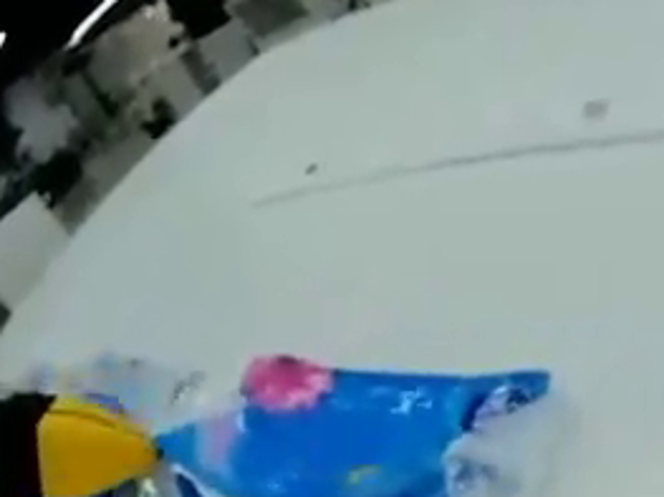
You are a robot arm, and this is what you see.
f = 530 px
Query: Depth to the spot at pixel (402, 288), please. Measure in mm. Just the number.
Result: 234
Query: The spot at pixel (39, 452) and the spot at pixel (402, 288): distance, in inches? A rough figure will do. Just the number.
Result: 6
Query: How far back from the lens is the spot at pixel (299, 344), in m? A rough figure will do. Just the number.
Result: 0.24
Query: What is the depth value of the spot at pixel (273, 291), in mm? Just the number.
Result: 292
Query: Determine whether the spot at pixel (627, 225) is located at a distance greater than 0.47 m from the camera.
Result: no
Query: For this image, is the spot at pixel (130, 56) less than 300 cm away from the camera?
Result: no
